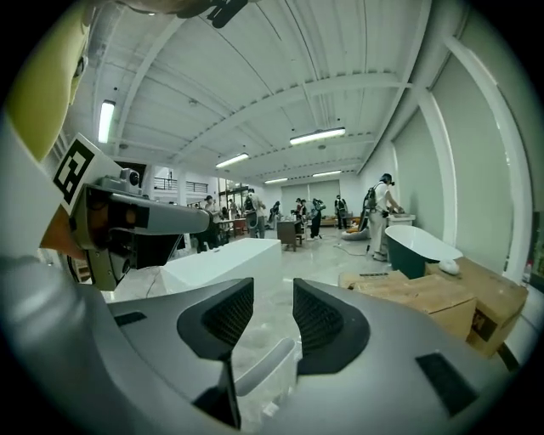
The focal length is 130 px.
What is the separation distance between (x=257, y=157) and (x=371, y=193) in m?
3.384

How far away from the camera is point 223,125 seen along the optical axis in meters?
2.108

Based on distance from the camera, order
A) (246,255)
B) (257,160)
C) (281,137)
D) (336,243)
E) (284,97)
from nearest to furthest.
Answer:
(246,255) → (284,97) → (281,137) → (336,243) → (257,160)

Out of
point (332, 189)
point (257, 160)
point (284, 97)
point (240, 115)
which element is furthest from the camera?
point (332, 189)

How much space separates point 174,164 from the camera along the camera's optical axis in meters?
3.126

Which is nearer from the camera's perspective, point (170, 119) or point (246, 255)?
point (246, 255)

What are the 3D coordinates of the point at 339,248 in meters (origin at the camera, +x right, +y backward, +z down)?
(1.658, -2.930, 0.797)

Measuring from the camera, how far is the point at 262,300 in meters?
1.330

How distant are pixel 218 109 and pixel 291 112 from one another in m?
1.354

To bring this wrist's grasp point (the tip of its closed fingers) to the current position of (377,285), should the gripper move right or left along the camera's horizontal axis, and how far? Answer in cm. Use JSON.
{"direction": "right", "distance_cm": 50.4}

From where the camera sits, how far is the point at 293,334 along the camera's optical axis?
0.841 metres

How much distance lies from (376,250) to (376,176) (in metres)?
2.660

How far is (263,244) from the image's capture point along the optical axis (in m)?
1.774

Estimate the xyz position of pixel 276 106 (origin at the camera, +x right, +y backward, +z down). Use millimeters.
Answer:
(61, -1657, -1732)

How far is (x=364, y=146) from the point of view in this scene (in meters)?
3.209

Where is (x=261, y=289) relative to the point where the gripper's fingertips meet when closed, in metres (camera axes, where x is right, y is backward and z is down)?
(-0.123, -1.238, 0.778)

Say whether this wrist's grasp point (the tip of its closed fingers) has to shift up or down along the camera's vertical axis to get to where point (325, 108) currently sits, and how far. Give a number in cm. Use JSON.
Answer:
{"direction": "up", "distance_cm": 207.2}

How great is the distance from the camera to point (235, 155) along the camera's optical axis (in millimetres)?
3620

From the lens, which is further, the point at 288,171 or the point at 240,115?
the point at 288,171

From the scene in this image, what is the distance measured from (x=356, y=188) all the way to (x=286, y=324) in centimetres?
558.7

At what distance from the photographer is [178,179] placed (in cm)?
334.4

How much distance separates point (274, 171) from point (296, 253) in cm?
357.9

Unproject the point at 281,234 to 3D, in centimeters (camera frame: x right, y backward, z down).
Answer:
(21.9, -310.2, 45.2)

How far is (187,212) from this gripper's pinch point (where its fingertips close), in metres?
0.101

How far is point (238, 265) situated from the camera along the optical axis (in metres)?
1.082

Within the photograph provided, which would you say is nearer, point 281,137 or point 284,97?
point 284,97

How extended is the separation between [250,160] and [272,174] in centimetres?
130.1
